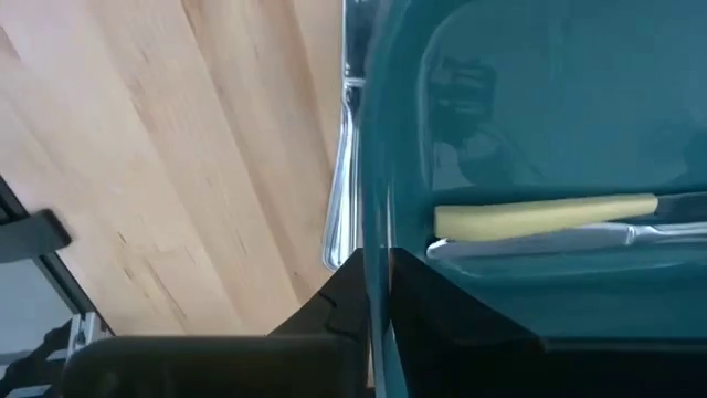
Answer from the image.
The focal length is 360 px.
Operator: Camera-to-pixel (440, 209) range?
Robot: 18.0 centimetres
Operator: Between the silvery utensil at (336, 176) and pixel (538, 106), what's closest to the camera?
Robot: pixel (538, 106)
Operator: Out of pixel (548, 304) and pixel (388, 276), which is closer in?
Robot: pixel (388, 276)
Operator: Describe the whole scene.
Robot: A teal plastic bin sits on a light wooden surface, holding a utensil with a pale yellow handle and a shiny metal one. Another metal utensil lies on the wood just outside the bin's left edge. Dark gripper fingers reach in from the bottom, on either side of the bin's rim.
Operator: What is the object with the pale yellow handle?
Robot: It looks like a knife.
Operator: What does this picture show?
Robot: A robot's gripper is at the edge of a teal bin on a wooden surface, with utensils inside and beside the bin.
